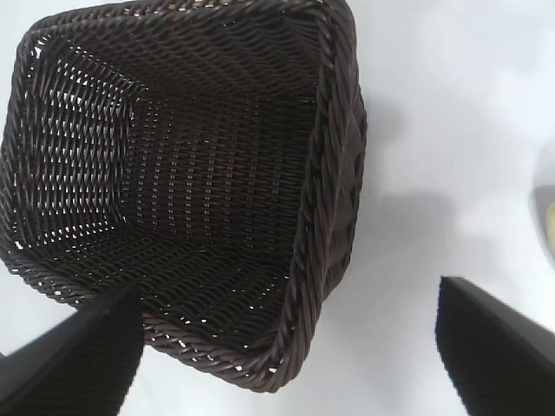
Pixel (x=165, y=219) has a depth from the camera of 36.9cm.
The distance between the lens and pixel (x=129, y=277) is 30.2cm.
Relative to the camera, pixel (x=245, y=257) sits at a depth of 32.6cm.
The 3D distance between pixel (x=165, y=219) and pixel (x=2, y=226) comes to 12.2cm.
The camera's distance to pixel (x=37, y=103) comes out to 35.5cm.
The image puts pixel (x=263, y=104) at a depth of 33.2cm.
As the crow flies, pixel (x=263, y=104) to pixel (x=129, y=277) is 15.5cm.
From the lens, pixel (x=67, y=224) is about 37.3cm away.
